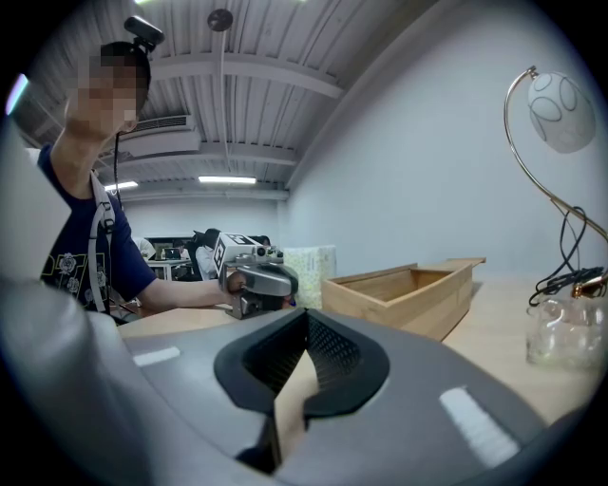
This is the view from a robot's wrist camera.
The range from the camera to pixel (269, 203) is 2.84 m.
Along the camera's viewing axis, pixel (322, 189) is 1.58 m out.
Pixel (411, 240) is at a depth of 0.76 m.
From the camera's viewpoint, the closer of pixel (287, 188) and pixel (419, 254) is pixel (419, 254).
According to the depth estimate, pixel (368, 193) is 1.02 m from the camera.
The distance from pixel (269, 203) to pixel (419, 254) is 2.69 m.
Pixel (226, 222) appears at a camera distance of 2.51 m.
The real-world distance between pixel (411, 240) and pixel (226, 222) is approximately 2.80 m.
